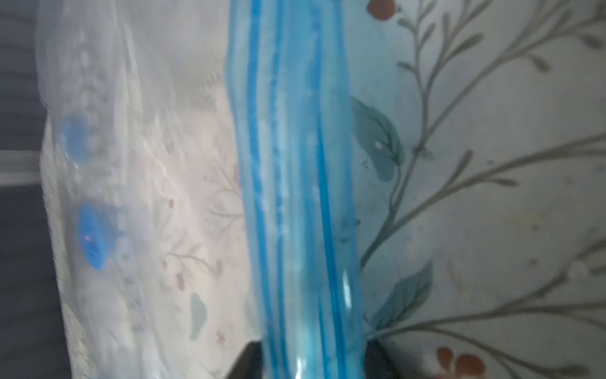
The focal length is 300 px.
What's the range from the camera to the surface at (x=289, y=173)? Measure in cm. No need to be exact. 11
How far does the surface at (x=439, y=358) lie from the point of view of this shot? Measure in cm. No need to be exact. 8
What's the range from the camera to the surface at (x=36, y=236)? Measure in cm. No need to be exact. 64
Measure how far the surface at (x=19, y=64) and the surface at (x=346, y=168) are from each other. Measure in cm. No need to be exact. 59
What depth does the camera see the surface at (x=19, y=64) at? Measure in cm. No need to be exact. 46
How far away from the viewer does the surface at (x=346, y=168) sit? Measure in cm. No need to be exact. 9
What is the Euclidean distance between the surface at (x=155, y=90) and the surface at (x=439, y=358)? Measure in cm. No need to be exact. 20
